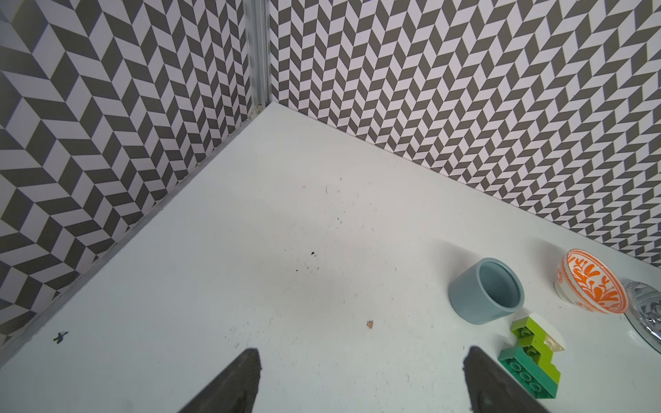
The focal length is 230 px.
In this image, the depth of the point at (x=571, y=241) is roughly 56 centimeters.
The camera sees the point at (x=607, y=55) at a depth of 37 centimeters.
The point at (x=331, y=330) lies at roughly 30 centimeters from the camera.
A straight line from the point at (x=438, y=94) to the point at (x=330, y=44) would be 23 centimeters long.
